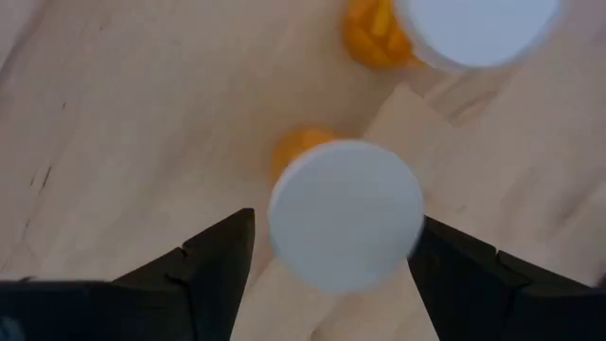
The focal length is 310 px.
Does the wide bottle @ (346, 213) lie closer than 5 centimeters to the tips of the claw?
yes
